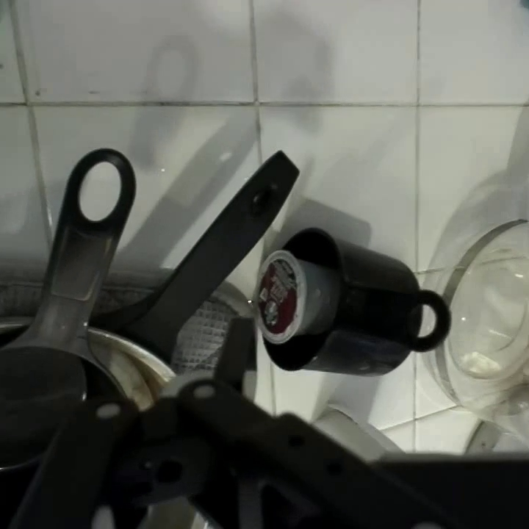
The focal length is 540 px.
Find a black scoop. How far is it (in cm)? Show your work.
Position in the image: (373, 293)
Endpoints: (346, 373), (374, 251)
Size in the image = √((374 - 346)² + (373 - 251)²) = 125 px
Actual size ≈ 6.4 cm
Depth = focal length × actual size / size in the image = 540 × 6.4 / 125 = 27.6 cm
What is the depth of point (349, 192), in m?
0.332
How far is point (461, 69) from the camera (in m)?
0.351
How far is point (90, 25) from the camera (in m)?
0.248
